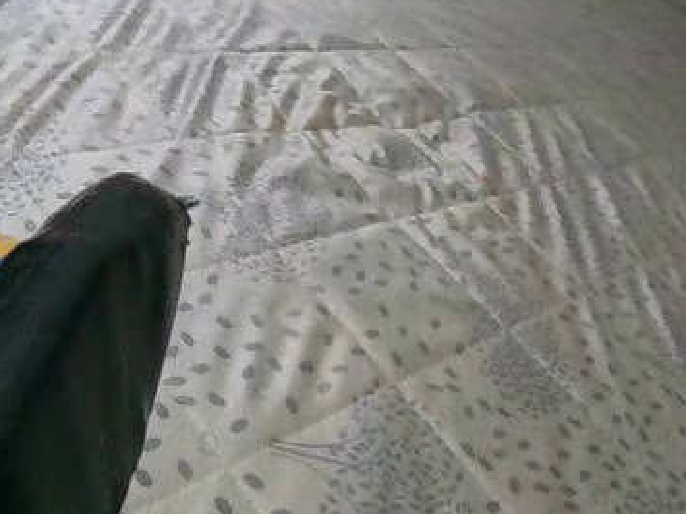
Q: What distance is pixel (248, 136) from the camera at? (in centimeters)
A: 48.1
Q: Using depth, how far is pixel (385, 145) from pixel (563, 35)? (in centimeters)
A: 50.3
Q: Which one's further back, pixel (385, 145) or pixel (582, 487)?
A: pixel (385, 145)
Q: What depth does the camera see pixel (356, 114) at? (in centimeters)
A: 56.2
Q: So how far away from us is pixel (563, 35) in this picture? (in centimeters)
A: 93.8
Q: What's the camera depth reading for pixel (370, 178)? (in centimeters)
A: 50.3
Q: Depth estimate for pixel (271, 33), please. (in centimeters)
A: 60.5
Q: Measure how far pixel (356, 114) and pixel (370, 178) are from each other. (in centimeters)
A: 7.9
